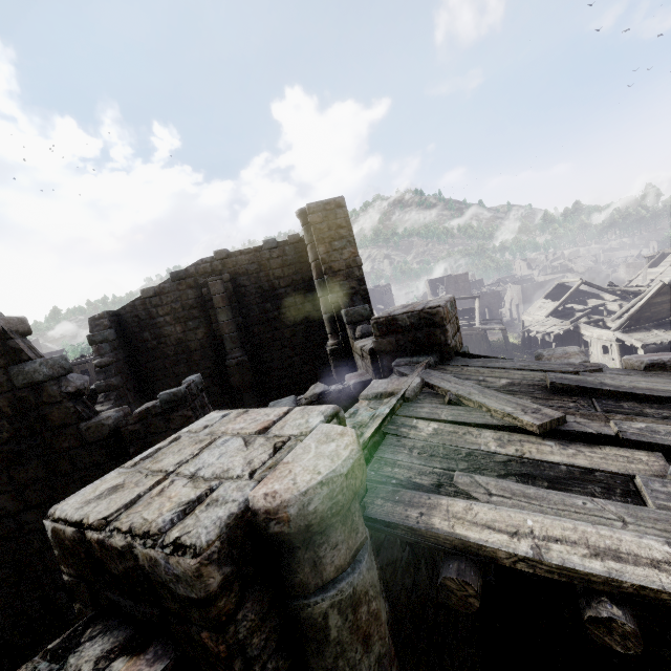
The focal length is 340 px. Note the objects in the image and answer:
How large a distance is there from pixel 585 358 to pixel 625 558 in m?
4.09

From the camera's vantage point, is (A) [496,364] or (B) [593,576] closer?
(B) [593,576]

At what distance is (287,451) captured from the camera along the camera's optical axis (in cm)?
186

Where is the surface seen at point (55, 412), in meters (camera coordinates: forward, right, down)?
(6.55, -5.48, 1.50)

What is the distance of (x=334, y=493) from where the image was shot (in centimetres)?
153

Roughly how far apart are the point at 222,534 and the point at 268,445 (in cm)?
65

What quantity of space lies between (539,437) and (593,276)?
3340 inches

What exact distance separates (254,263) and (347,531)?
1521cm

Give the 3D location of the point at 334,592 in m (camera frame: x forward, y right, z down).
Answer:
(1.62, 0.00, 1.24)

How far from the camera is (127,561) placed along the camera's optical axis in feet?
4.98

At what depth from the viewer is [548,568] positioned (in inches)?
74.0

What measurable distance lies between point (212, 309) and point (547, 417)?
14586 millimetres

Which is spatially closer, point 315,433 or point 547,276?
point 315,433

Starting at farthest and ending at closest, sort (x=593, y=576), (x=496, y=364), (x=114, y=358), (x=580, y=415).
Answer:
(x=114, y=358)
(x=496, y=364)
(x=580, y=415)
(x=593, y=576)

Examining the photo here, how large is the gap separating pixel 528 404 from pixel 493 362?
187 centimetres

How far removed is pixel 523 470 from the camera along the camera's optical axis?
9.14 feet

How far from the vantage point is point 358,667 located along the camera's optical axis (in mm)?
1659

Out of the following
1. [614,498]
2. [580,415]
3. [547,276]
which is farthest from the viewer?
[547,276]

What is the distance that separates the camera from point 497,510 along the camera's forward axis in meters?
2.28

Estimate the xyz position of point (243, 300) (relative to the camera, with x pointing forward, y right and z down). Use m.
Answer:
(15.86, -4.34, -1.66)

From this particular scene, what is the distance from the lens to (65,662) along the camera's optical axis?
1453 millimetres

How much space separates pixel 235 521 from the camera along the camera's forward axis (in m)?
1.43

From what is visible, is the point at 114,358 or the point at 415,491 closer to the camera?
the point at 415,491
